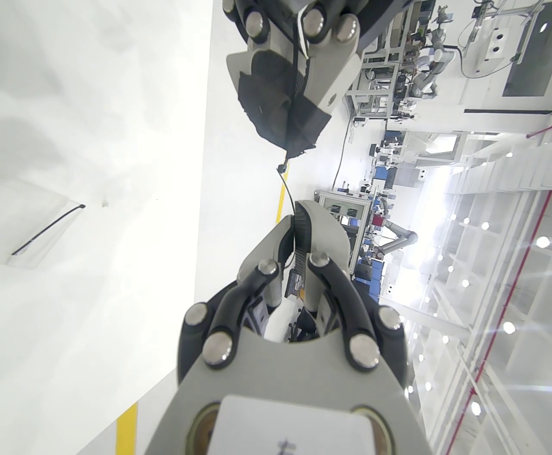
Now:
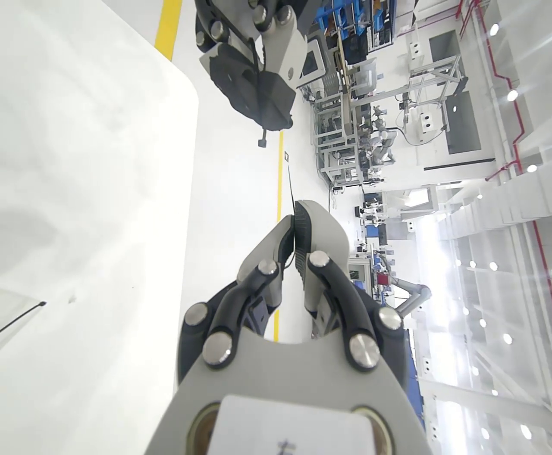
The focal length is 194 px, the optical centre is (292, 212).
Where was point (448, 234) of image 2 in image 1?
[457, 188]
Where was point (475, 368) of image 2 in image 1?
[427, 297]
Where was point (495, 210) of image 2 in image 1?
[518, 172]
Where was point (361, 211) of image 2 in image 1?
[377, 150]
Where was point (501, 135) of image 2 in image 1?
out of view
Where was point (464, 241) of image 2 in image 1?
[469, 198]
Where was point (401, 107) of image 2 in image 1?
[475, 13]
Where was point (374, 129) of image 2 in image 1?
[427, 44]
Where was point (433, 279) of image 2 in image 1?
[423, 227]
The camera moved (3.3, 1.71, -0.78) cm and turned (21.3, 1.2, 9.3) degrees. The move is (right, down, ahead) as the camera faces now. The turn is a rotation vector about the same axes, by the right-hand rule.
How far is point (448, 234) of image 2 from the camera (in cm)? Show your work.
Match in image 1: (457, 188)
Lens distortion: small
With the camera's turn undone = (457, 188) rotated by (-21.3, -1.2, -9.3) degrees = (450, 235)
Disparity in x = 450 - 448 = 2 px, too small to triangulate
Depth ≈ 549.9 cm
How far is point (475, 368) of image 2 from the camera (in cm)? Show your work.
Match in image 1: (427, 297)
Lens distortion: small
With the camera's turn undone = (427, 297) rotated by (-21.3, -1.2, -9.3) degrees = (476, 370)
Disparity in y = 370 - 368 = 2 px, too small to triangulate
Depth ≈ 467.1 cm
